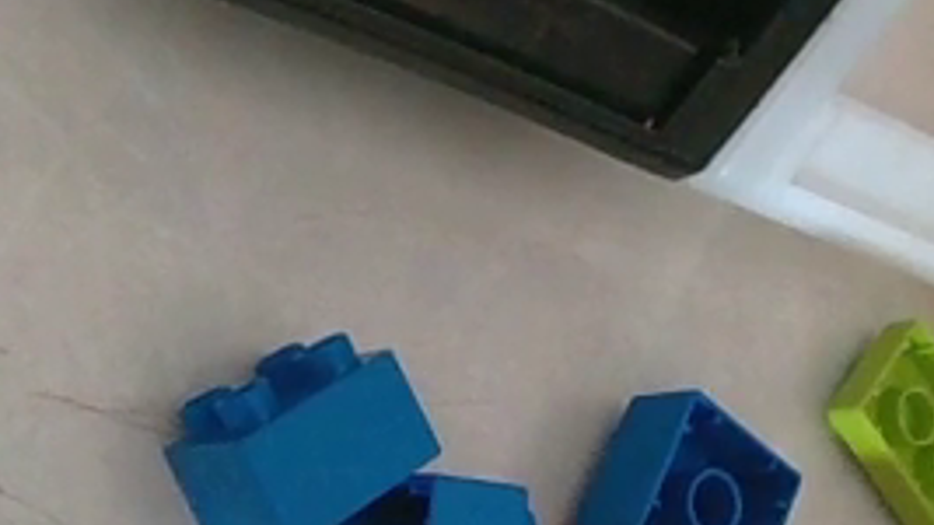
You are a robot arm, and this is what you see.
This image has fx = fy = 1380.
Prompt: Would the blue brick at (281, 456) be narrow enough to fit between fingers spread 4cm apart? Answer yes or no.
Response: yes

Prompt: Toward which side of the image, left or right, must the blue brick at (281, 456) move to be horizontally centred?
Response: right

